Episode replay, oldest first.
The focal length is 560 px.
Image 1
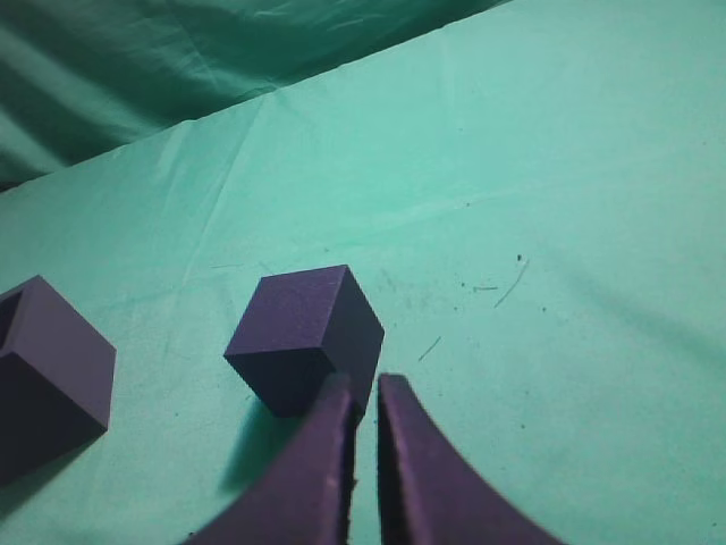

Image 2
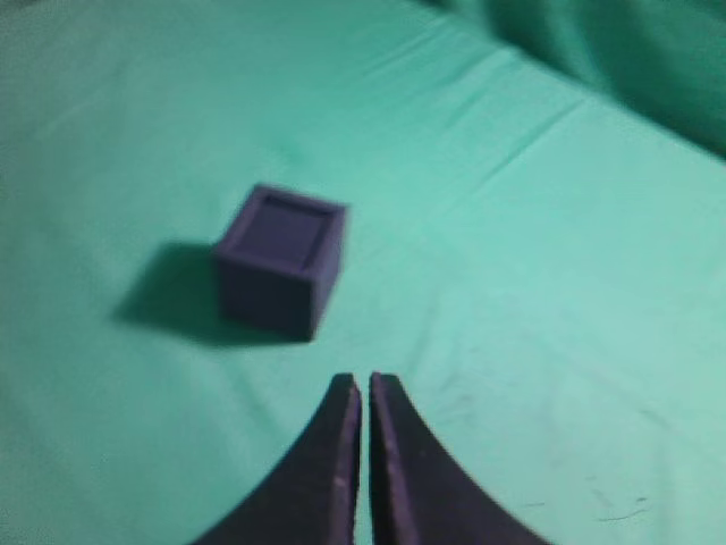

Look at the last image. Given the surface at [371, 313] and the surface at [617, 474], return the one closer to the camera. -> surface at [617, 474]
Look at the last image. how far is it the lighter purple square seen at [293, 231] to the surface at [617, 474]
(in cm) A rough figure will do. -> 29
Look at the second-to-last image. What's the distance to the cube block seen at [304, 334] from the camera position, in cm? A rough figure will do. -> 26
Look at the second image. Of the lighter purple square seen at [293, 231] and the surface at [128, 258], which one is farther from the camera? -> surface at [128, 258]
